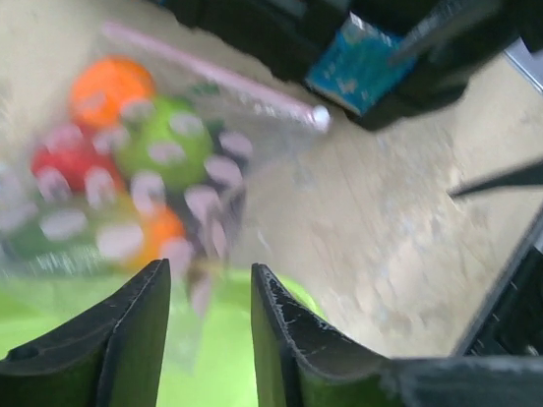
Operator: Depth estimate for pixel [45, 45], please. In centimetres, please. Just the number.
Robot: 40
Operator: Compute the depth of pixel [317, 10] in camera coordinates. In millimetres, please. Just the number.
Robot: 345
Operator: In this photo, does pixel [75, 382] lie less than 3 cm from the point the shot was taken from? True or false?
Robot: False.
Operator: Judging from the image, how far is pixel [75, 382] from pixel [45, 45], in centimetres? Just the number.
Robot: 44
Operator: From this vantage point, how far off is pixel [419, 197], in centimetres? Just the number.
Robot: 51
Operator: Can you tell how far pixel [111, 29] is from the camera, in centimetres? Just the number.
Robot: 43
